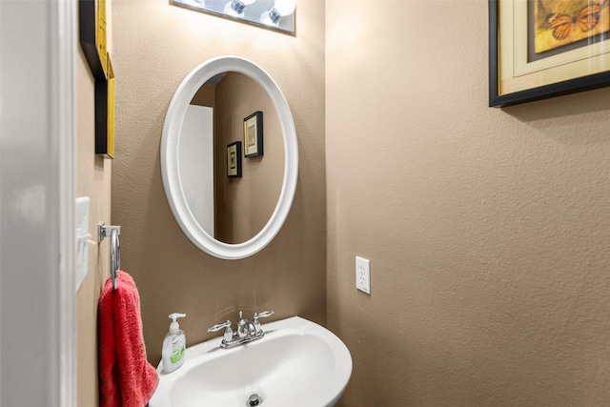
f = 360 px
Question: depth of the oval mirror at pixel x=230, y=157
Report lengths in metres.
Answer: roughly 1.247 metres

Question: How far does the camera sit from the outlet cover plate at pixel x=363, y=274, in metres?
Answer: roughly 1.247 metres

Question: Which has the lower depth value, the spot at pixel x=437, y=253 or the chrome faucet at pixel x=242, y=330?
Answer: the spot at pixel x=437, y=253

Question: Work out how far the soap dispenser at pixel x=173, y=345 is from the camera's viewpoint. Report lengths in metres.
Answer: roughly 1.070 metres

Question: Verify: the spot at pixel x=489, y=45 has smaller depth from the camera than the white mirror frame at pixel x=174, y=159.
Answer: yes

